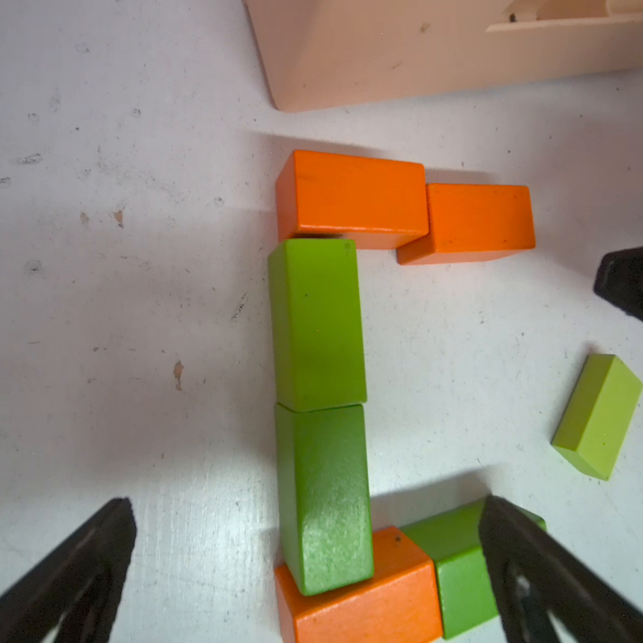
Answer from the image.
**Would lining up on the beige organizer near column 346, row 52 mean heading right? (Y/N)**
Y

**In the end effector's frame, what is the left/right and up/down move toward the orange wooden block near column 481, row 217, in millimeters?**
Move 79 millimeters to the right and 53 millimeters up.

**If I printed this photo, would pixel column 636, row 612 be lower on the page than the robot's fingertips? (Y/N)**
Y.

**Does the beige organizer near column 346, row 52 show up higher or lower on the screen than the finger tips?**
The beige organizer near column 346, row 52 is higher in the frame.

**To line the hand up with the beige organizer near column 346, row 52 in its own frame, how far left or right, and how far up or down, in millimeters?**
The alignment correction needed for the beige organizer near column 346, row 52 in gripper coordinates is 16 millimeters to the right and 109 millimeters up.

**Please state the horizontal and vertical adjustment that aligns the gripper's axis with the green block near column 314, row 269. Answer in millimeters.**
In the gripper's own frame, pointing the fingers straight at the green block near column 314, row 269 calls for a shift of 4 millimeters to the right and 42 millimeters up.

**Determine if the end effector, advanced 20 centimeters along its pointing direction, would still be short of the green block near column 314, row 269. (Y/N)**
N

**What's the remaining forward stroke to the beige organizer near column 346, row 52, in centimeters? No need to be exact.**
Approx. 9 centimeters.

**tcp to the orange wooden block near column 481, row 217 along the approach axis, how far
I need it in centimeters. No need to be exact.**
10 centimeters ahead.

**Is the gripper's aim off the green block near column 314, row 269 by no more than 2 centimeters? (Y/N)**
N

